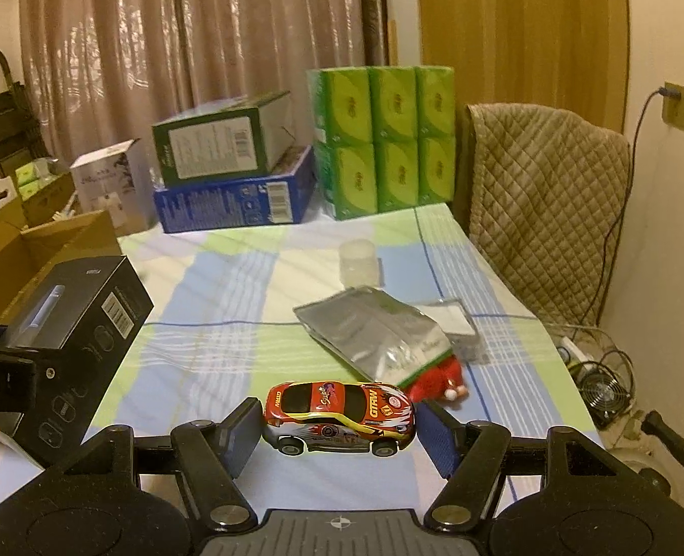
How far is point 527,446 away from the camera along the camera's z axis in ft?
0.263

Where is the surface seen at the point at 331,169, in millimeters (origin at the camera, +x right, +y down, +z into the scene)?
(-17, -183, 616)

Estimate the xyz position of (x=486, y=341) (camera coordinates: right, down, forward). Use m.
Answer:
(0.159, 0.068, 0.389)

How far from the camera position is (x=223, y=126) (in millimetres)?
570

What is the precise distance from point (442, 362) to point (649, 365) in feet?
2.218

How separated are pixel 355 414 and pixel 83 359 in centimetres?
14.4

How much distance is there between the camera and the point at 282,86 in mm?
1483

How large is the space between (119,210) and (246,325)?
458 millimetres

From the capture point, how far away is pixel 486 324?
1.346 feet

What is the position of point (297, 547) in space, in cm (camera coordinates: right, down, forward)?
(-0.7, 4.0, 4.6)

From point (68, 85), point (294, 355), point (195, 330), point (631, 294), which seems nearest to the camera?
point (294, 355)

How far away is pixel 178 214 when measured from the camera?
0.661 metres

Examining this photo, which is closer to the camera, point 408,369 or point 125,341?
point 125,341

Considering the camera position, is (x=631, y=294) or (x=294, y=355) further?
(x=631, y=294)

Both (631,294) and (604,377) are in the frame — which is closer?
(604,377)

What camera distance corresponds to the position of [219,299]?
486 mm

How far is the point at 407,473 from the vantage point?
264 millimetres

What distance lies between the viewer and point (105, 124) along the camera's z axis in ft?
4.901

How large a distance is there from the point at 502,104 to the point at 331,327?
599mm

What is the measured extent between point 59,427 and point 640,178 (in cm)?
100.8

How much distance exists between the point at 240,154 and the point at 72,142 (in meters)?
1.651

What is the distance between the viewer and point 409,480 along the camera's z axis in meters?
0.258

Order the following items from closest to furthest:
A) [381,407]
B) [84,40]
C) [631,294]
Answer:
[381,407]
[631,294]
[84,40]
